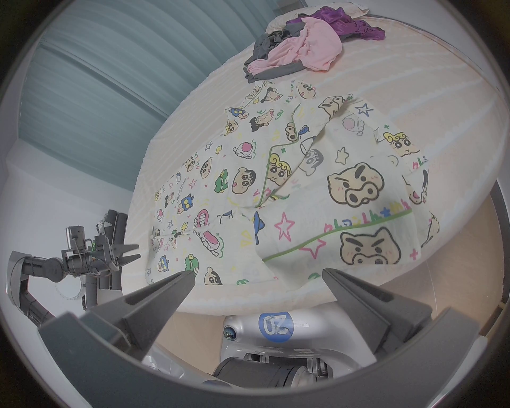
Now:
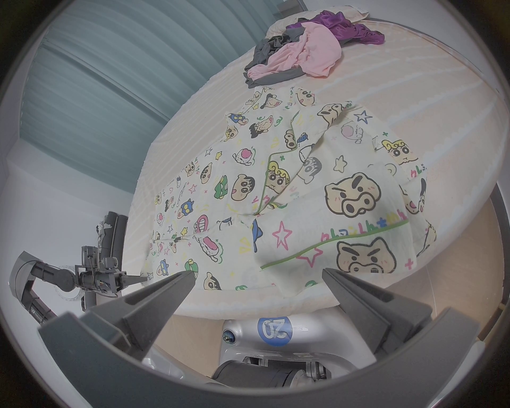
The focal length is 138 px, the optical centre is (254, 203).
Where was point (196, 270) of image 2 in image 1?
[197, 265]
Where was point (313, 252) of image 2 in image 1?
[316, 243]
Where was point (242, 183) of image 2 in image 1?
[243, 176]
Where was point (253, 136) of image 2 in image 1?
[253, 130]
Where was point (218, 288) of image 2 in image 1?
[219, 282]
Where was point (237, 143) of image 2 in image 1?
[237, 136]
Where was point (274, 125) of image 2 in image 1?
[275, 118]
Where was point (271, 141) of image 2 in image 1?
[271, 134]
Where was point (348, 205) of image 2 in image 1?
[351, 195]
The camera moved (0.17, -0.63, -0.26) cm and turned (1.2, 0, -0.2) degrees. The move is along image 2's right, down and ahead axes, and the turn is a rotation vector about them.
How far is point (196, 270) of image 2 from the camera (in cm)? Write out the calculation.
In image 1: (197, 265)
Lens distortion: too large to triangulate
Depth ≈ 22.2 cm
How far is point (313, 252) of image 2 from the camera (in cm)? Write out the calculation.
In image 1: (316, 243)
Lens distortion: too large to triangulate
Depth ≈ 11.8 cm
